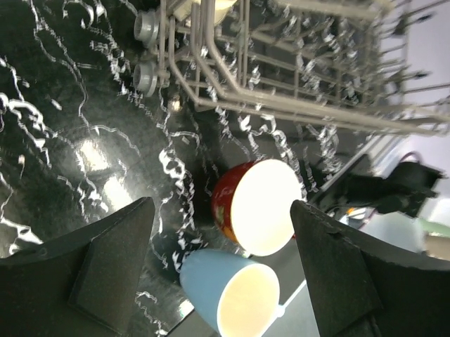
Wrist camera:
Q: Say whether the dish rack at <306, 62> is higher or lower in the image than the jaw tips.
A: Higher.
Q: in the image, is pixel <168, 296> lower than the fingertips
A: Yes.
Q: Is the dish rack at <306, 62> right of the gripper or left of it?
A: Right.
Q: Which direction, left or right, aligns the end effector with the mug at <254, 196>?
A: Right.
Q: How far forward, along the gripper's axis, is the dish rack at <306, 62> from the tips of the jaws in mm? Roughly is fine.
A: 363 millimetres.
